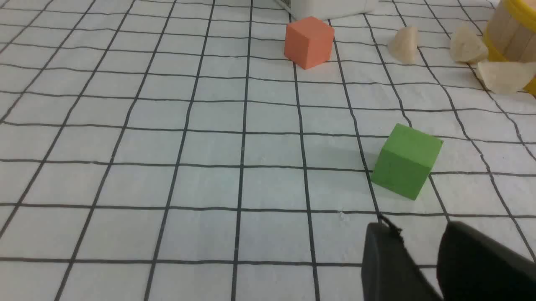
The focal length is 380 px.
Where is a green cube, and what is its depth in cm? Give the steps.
Position in the image: (405, 161)
Edge pixels: (392, 191), (419, 131)
Size in pixels = sqrt((419 - 392)**2 + (191 - 131)**2) = 66 px
True size ~ 4.8 cm
Distance from the camera = focal length * true size / size in pixels = 380 * 4.8 / 66 = 27.6 cm
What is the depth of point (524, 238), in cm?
26.7
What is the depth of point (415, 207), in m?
0.277
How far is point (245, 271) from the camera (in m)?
0.231
